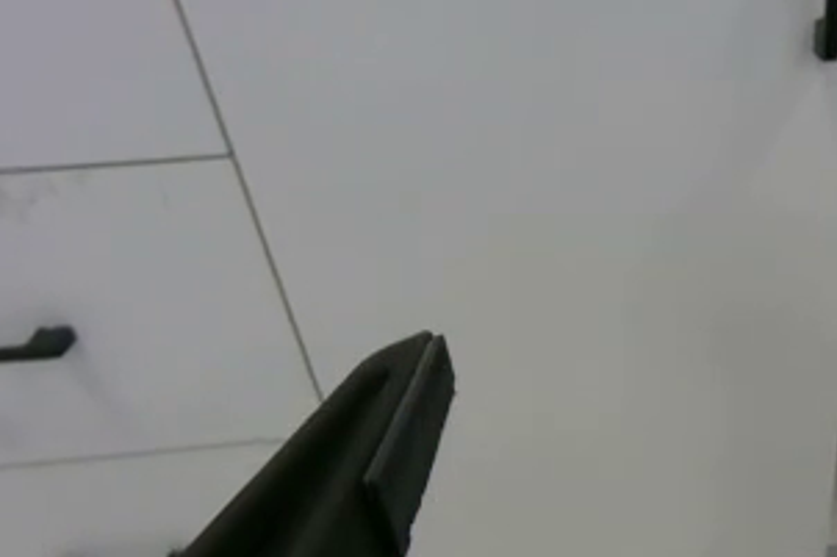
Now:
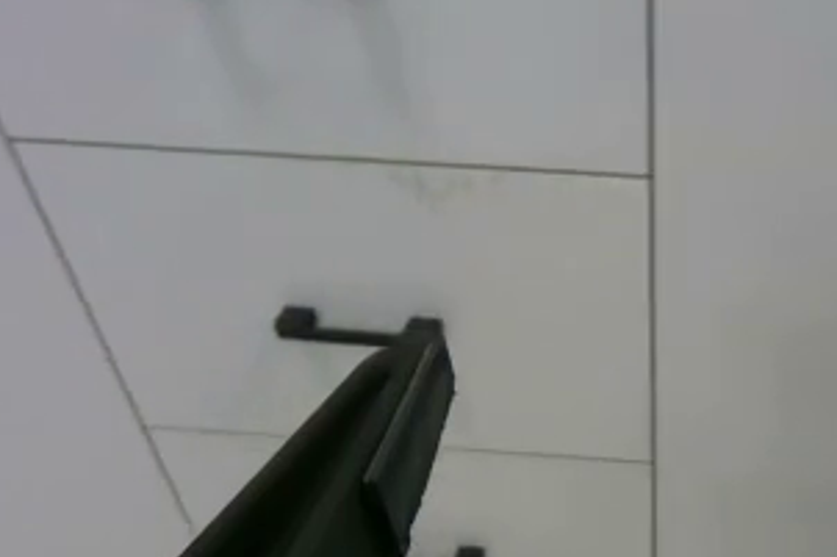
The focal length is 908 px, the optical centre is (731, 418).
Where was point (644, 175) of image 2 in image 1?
[225, 155]
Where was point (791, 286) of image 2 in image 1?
[398, 242]
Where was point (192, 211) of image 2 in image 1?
out of view
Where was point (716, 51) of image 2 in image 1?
[246, 27]
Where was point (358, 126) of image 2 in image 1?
out of view
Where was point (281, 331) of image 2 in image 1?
out of view
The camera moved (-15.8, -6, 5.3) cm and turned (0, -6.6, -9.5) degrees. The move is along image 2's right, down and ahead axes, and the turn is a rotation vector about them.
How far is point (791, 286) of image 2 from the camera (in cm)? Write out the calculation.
In image 1: (398, 242)
Lens distortion: small
Without the rotation = (398, 242) rotated by (0, 6.6, 9.5) degrees = (544, 205)
Parallax in x = 544 − 791 = -247 px
Pixels from centre = 544 − 731 = -187 px
Depth = (focal length × move right − pixels from centre × move ahead) / parallax = (908 × (-15.8) − (-187) × 5.3) / (-247) = (-14346.4 − (-991.1)) / (-247) = -13355.3 / (-247) = 54.1 cm
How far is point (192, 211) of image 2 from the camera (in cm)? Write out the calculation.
In image 1: out of view, so can't triangulate
Depth by eye ≈ 52.9 cm
